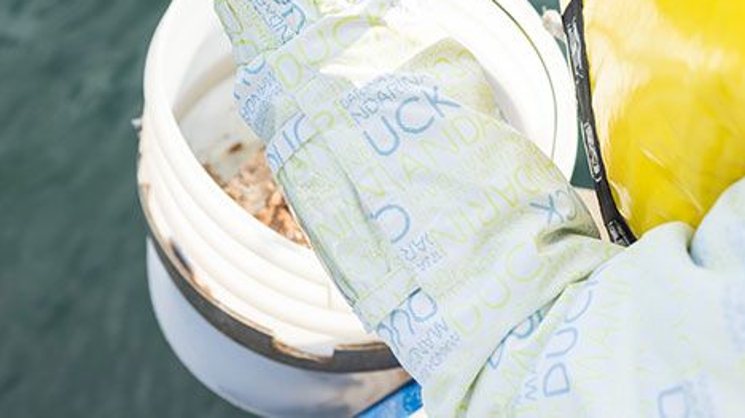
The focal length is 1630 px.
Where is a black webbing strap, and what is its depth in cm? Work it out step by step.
Position in the image: (591, 123)
Edges: (569, 5), (620, 243)
Span in the image = sqrt((620 - 569)^2 + (243 - 5)^2) = 243 px
True span ≈ 13.5 cm
Distance = focal length * true span / span in the image = 1630 * 13.5 / 243 = 90.6 cm
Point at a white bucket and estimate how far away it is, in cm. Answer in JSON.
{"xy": [266, 274], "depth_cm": 107.0}
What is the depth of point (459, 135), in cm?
81.5
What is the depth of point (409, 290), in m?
0.790
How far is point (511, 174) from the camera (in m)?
0.808
